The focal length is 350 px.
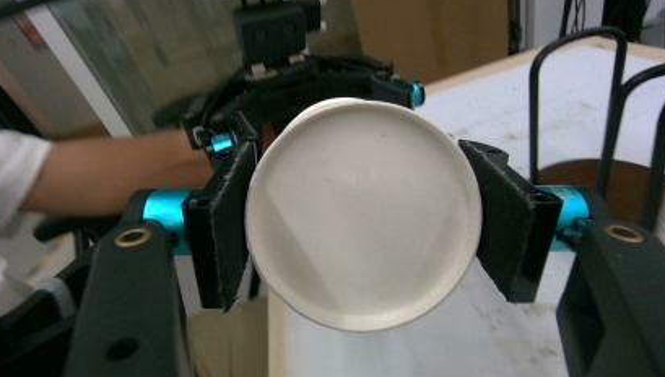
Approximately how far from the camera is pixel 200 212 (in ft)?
0.24

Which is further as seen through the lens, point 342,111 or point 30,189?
point 30,189

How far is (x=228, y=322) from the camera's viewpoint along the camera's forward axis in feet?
1.35

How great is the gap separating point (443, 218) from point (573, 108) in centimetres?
42.3

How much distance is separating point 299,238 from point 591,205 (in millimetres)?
68

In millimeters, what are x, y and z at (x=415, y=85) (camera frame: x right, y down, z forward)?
(43, -53, 183)

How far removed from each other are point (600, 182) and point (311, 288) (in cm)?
22.5

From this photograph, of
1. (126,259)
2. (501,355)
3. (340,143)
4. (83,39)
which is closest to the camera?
(126,259)

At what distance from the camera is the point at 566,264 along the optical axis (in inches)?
9.87

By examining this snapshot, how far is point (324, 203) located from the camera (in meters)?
0.09

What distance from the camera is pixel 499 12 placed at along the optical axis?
1786 millimetres

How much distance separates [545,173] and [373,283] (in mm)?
296

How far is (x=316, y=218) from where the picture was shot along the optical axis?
0.283ft

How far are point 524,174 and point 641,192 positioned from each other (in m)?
0.09

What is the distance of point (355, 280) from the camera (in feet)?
0.28

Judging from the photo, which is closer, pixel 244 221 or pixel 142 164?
pixel 244 221

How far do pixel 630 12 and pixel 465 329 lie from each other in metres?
1.43

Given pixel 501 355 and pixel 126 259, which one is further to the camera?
pixel 501 355

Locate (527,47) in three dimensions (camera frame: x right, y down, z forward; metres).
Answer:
(1.048, -0.757, 1.896)

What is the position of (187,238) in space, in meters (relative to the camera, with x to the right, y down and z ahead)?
(-0.032, 0.011, 0.077)

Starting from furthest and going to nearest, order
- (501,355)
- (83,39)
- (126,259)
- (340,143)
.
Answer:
(83,39) > (501,355) > (340,143) > (126,259)

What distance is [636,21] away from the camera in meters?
1.17

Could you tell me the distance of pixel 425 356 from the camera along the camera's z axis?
0.742 ft
